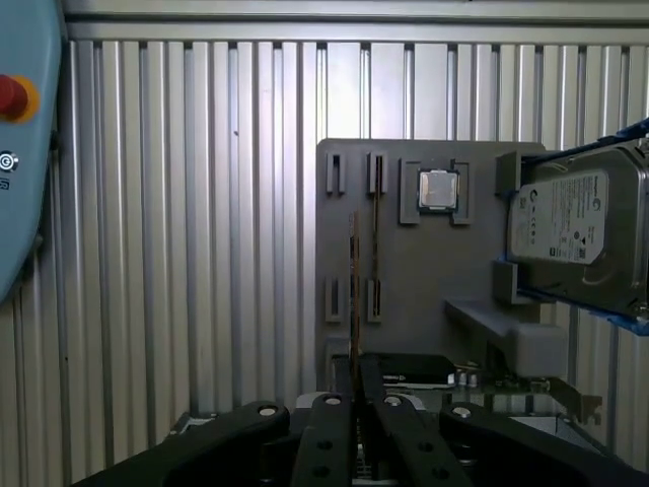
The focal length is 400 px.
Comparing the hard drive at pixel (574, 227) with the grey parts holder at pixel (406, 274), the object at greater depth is the grey parts holder.
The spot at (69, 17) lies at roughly 35 centimetres from the camera.
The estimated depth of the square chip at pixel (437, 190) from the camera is 34 centimetres.
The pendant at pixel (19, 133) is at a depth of 32 centimetres.
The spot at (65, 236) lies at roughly 36 centimetres from the camera.
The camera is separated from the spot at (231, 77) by 36 centimetres.
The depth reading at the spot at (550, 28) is 36 centimetres.
